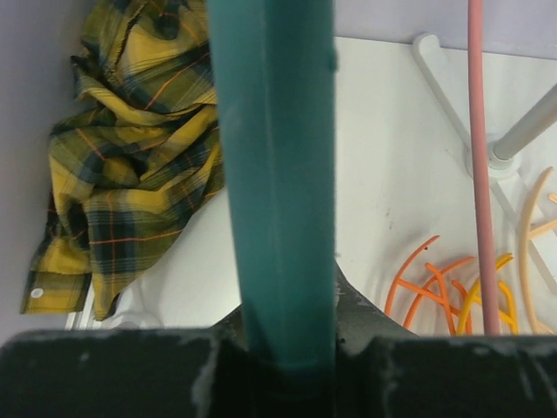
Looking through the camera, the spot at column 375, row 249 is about 44.7 centimetres away.
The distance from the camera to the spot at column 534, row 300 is 40.5 centimetres.
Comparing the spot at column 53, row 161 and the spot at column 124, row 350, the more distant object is the spot at column 53, row 161.
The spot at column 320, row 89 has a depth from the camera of 4.6 centimetres.
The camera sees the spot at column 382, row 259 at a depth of 44.3 centimetres.
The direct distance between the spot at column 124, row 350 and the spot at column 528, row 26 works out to 55.5 centimetres.
